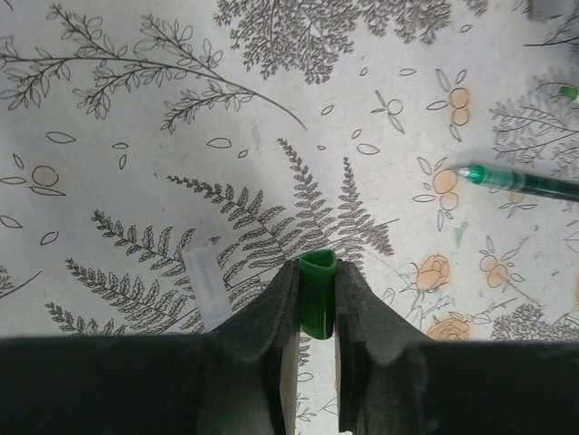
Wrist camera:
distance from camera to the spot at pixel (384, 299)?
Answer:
177 millimeters
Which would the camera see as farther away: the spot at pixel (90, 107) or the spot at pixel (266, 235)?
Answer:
the spot at pixel (266, 235)
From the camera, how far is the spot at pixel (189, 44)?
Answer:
140 millimeters
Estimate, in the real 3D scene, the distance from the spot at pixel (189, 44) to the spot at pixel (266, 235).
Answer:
75 millimeters
